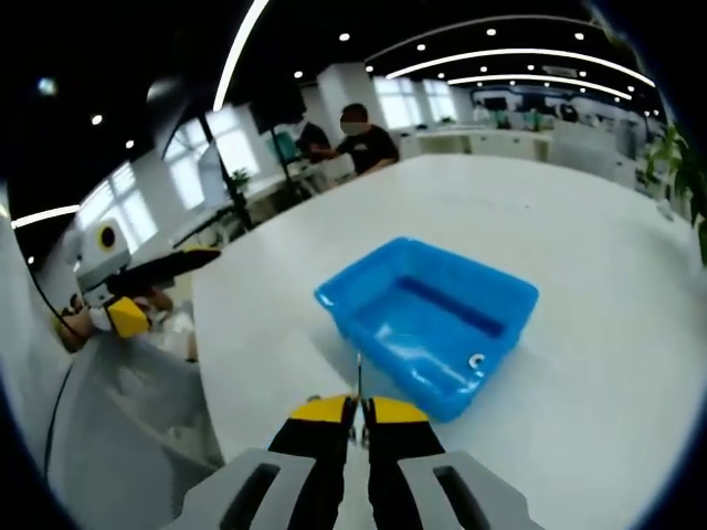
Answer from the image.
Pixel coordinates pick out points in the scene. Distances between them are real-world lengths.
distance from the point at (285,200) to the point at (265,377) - 239.7 cm.
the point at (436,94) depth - 377.5 cm.
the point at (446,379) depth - 16.7 cm.
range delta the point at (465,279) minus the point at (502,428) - 8.2 cm.
